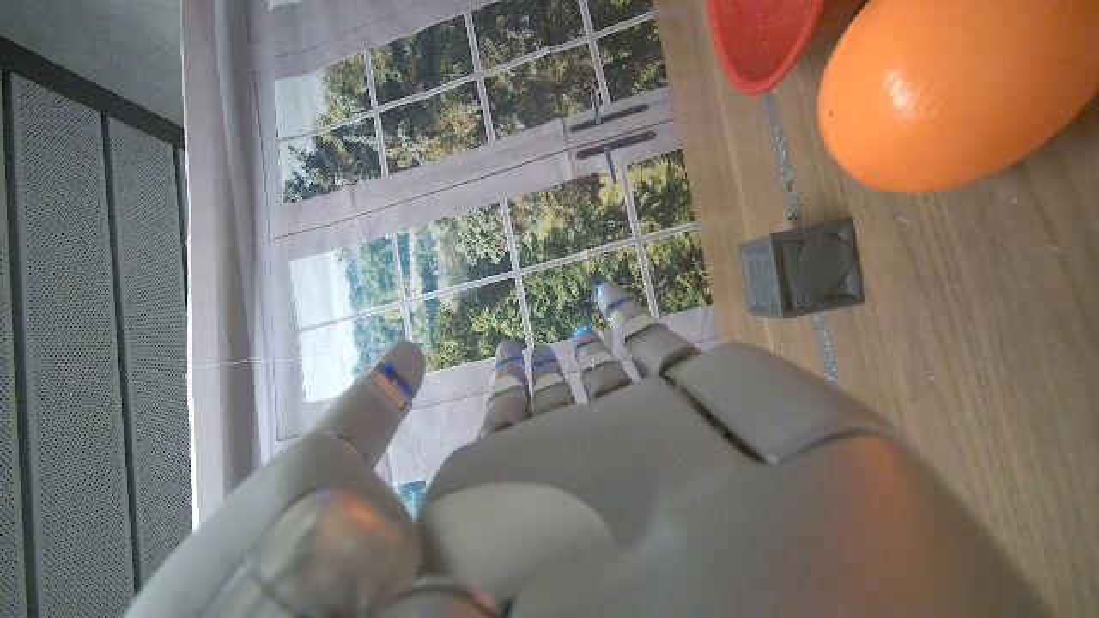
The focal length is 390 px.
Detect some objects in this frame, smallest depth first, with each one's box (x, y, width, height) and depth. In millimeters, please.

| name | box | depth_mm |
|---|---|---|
| dark gray cube | [738, 218, 126, 100] | 264 |
| red plastic object | [707, 0, 155, 94] | 276 |
| window print curtain | [184, 0, 532, 517] | 667 |

